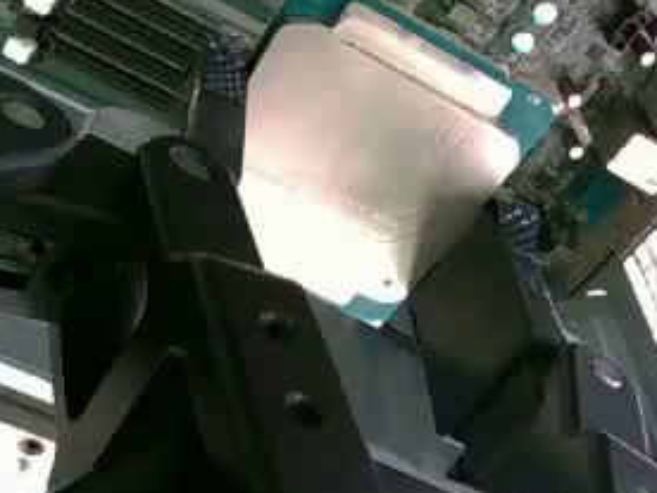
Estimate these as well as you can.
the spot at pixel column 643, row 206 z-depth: 35 cm.
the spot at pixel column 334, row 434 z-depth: 8 cm.
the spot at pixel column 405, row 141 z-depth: 14 cm.
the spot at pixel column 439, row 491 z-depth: 9 cm.
